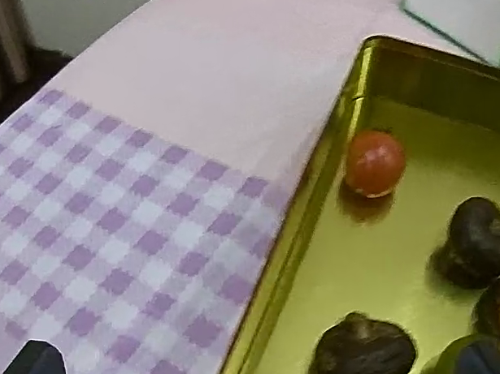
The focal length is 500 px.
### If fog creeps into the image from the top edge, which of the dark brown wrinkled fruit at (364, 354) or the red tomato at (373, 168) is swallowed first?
the red tomato

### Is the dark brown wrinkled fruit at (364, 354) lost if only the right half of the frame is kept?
no

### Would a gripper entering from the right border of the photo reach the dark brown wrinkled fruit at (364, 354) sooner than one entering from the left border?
yes

